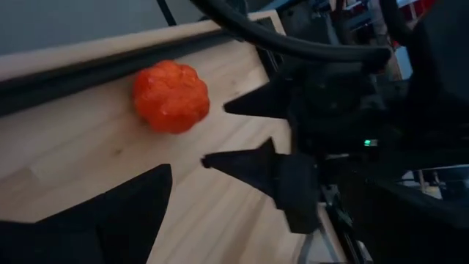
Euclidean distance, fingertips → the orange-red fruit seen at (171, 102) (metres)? 0.141 m
